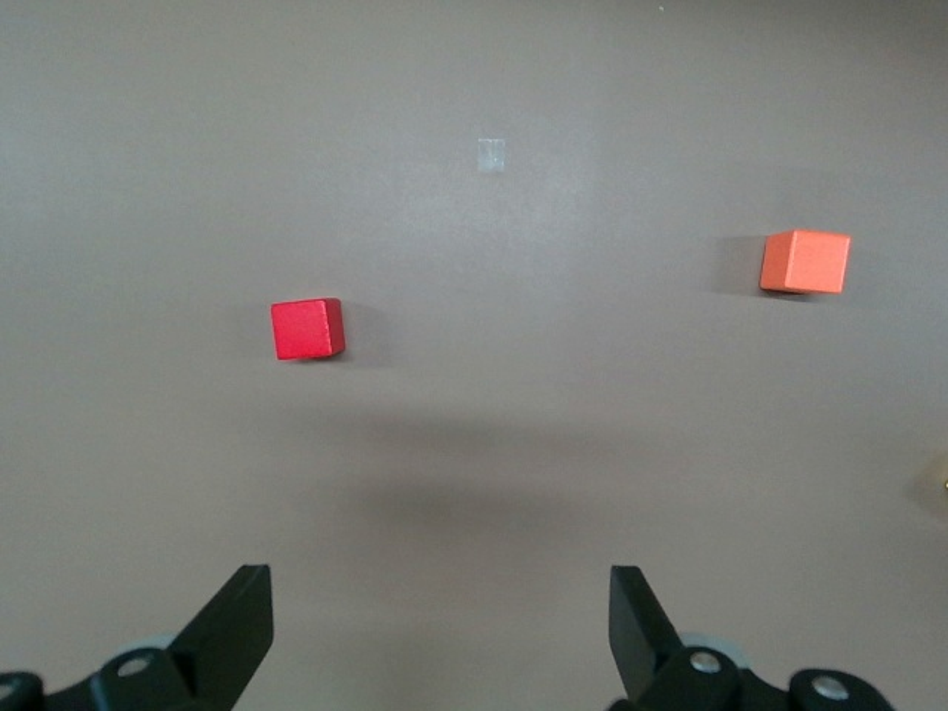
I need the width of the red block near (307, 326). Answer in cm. About 5.9cm.
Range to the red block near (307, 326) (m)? About 0.495m.
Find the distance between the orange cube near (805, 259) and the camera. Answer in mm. About 487mm.
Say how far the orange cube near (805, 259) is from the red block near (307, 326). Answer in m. About 0.431m.
